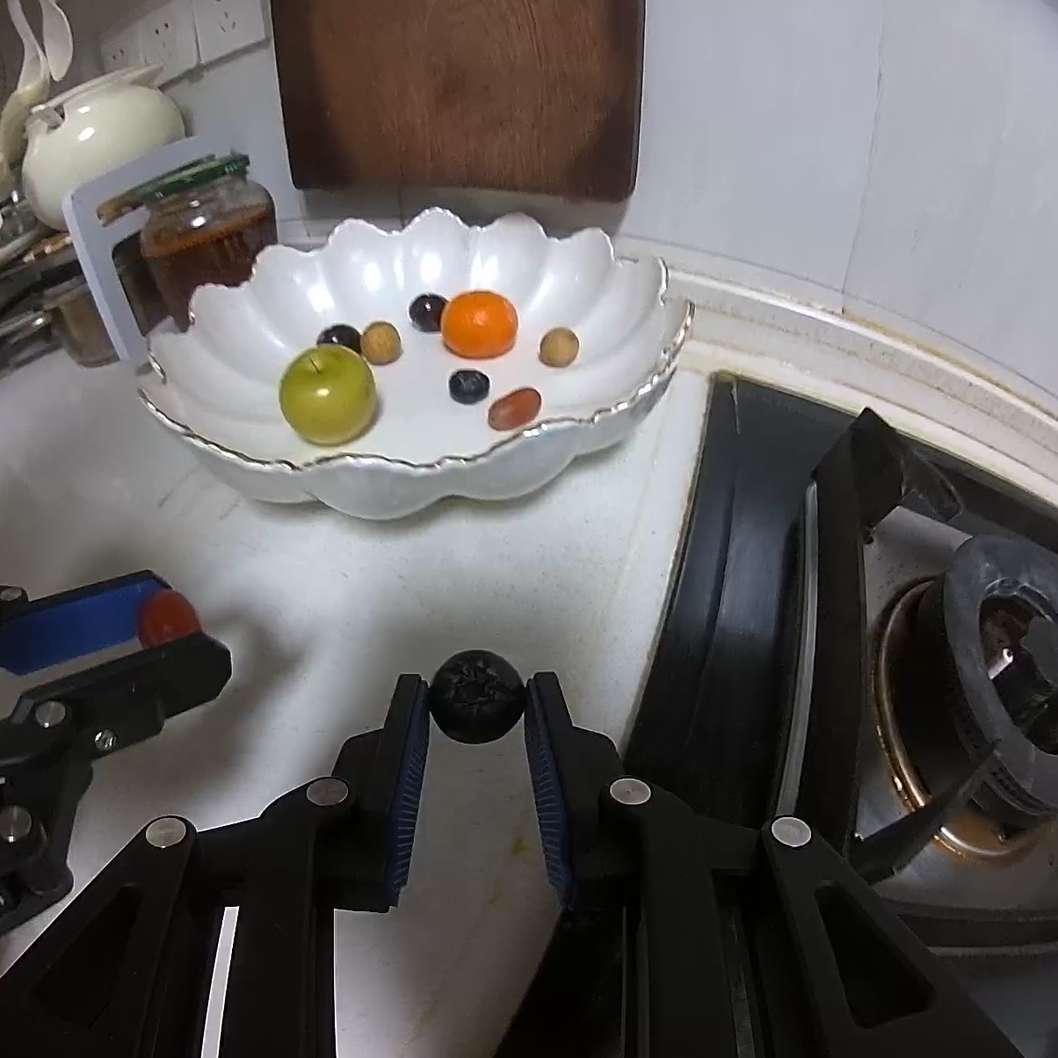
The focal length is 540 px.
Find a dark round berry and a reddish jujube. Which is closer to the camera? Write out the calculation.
Dark round berry: at (475, 697), depth ≈ 11.6 cm
Reddish jujube: at (515, 407), depth ≈ 25.7 cm
Comparison: 11.6 < 25.7
Closer to the camera: dark round berry
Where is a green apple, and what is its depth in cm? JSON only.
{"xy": [329, 398], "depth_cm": 23.5}
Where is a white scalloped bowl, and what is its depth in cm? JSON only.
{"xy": [557, 467], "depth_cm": 19.3}
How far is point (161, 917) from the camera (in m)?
0.048
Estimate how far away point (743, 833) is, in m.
0.068
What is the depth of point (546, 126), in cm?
25.4
